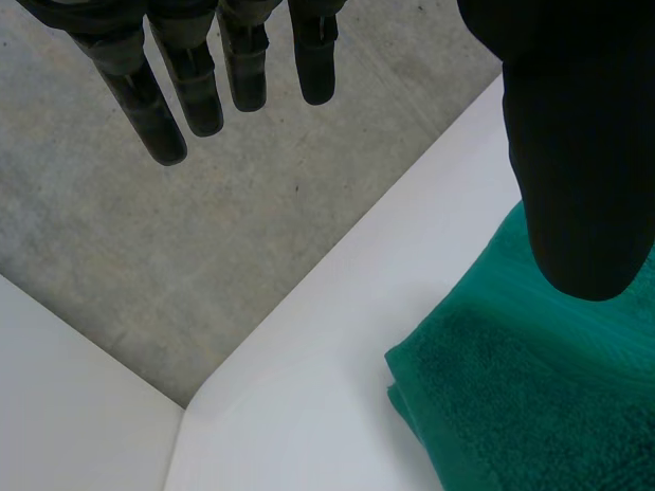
(1) depth of the spot at column 441, row 185
Reply in plain English.
Solution: From where the picture was taken, the spot at column 441, row 185 is about 46.9 cm away.
(2) What's the 3D distance the spot at column 95, row 439 to the spot at column 85, row 226? Reply in plain English.
Solution: The segment joining the spot at column 95, row 439 and the spot at column 85, row 226 has a length of 27.6 cm.
(3) please estimate depth for the spot at column 85, row 226
Reply in plain English.
Solution: The spot at column 85, row 226 appears at a camera distance of 56.2 cm.
(4) I'd like to know the distance between the spot at column 181, row 387 and the spot at column 441, row 185. Reply in plain English.
Solution: The distance from the spot at column 181, row 387 to the spot at column 441, row 185 is 47.6 cm.
(5) So how far away from us is the spot at column 364, row 94 in this picture? Reply in plain English.
Solution: The scene depth at the spot at column 364, row 94 is 59.9 cm.
